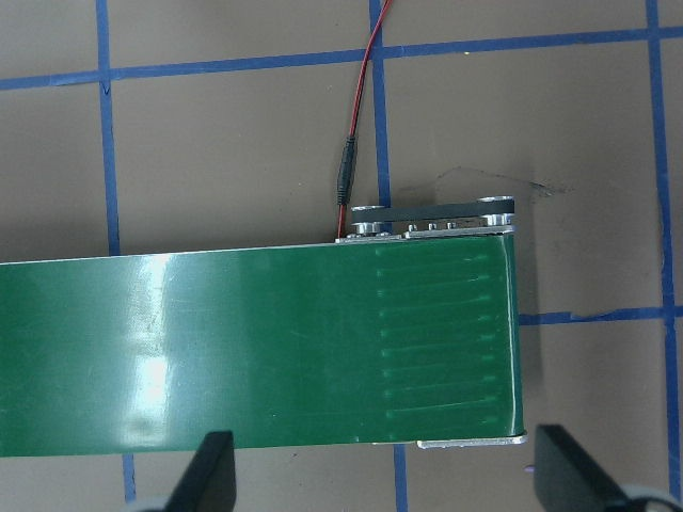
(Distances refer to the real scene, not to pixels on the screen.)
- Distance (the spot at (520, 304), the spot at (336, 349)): 17.0 cm
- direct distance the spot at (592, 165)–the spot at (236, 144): 30.9 cm
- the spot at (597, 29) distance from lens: 41.9 cm
